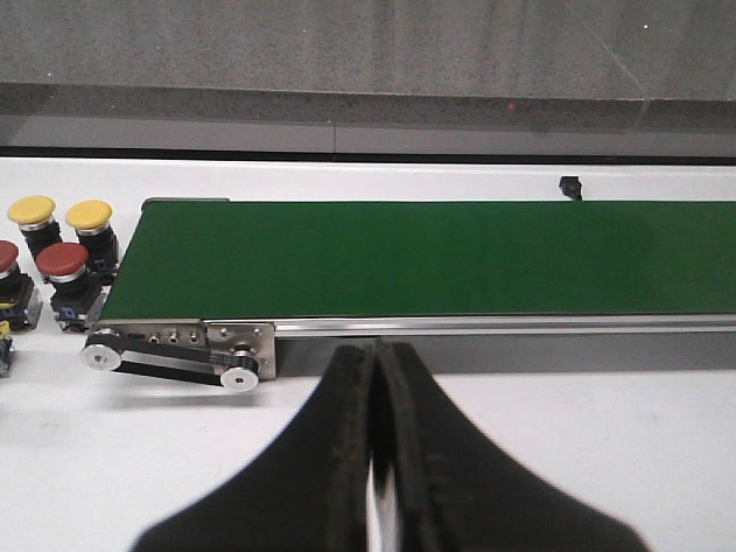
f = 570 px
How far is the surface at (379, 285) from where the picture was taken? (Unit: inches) 18.2 in.
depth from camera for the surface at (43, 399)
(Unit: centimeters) 45.4 cm.
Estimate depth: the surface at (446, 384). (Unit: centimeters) 48.2 cm.
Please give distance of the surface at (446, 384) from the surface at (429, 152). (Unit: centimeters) 34.4 cm.
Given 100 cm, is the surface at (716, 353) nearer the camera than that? Yes.
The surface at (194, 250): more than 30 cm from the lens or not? Yes.
